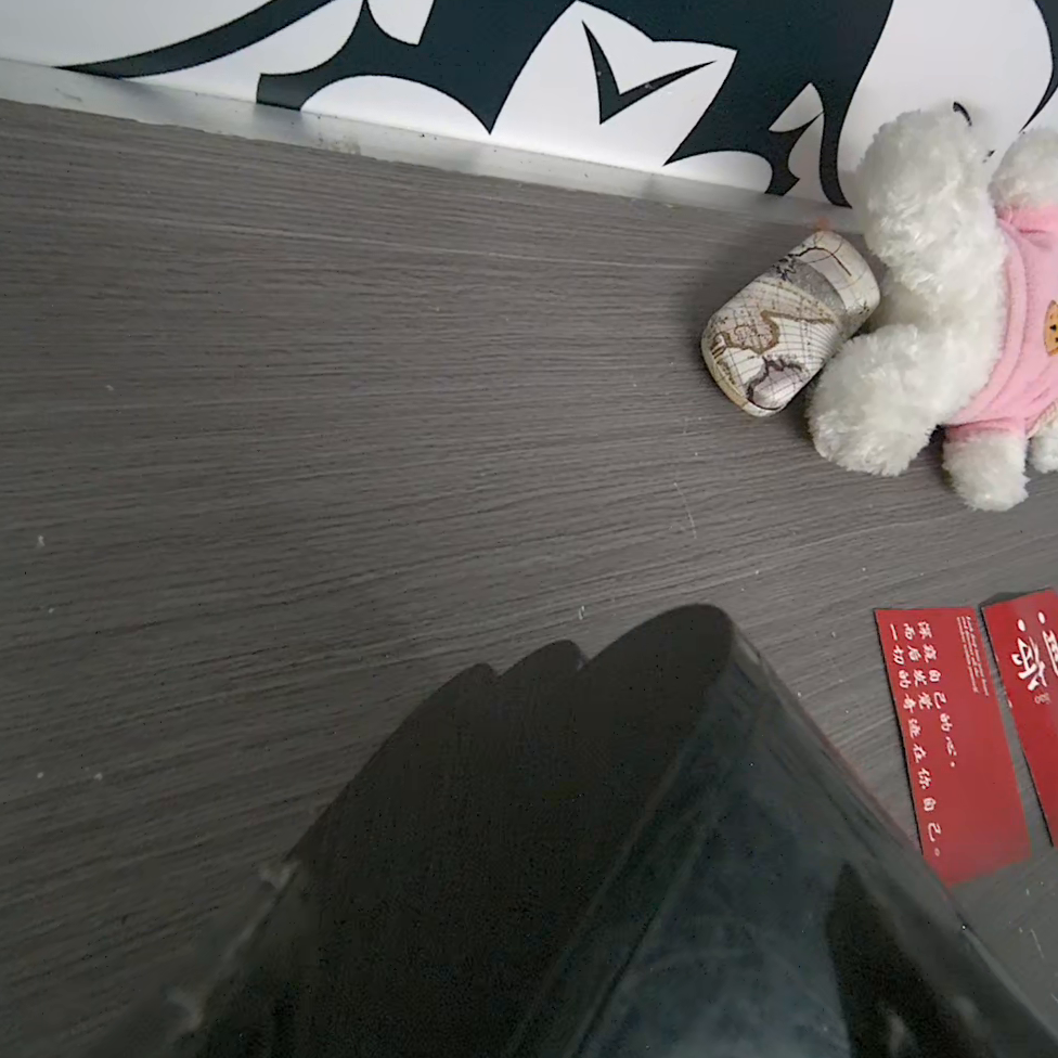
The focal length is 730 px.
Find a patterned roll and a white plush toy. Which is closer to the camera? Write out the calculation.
Patterned roll: at (770, 338), depth ≈ 40.6 cm
White plush toy: at (1015, 347), depth ≈ 44.9 cm
Depths: 40.6 < 44.9
Closer: patterned roll
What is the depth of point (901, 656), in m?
0.430
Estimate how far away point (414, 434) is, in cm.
31.9
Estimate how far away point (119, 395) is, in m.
0.266
